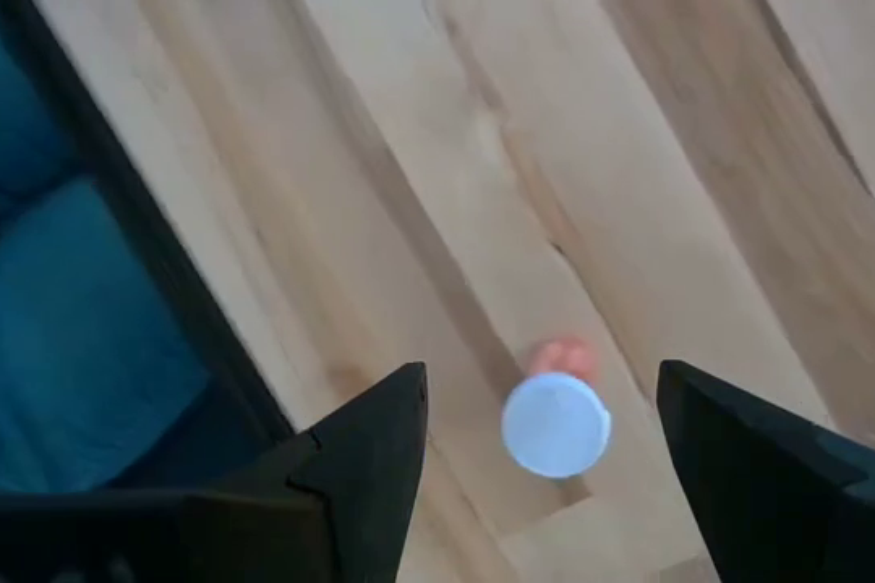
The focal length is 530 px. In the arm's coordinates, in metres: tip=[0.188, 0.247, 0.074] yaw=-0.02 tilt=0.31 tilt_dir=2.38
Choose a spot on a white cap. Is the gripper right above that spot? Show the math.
White cap: at (553, 415)
Spot straight below the gripper: (583, 312)
Error right in the picture: about -0.003 m
Error up in the picture: about -0.016 m
Picture right, in the arm's axes = (cos(yaw), sin(yaw)) = (cos(-0.02), sin(-0.02)) = (1.000, -0.020)
Picture up, in the arm's axes = (-sin(yaw), cos(yaw)) = (0.020, 1.000)
Move = error right * picture right + error up * picture up = -0.003 * (1.000, -0.020) + (-0.016) * (0.020, 1.000) = (-0.003, -0.016) m
New position = tip + move = (0.188, 0.247) + (-0.003, -0.016) = (0.185, 0.231) m
Length of the move = sqrt((-0.003)^2 + (-0.016)^2) = 0.016 m
Lined up (within 0.02 m)? 0.016 < 0.02, so yes
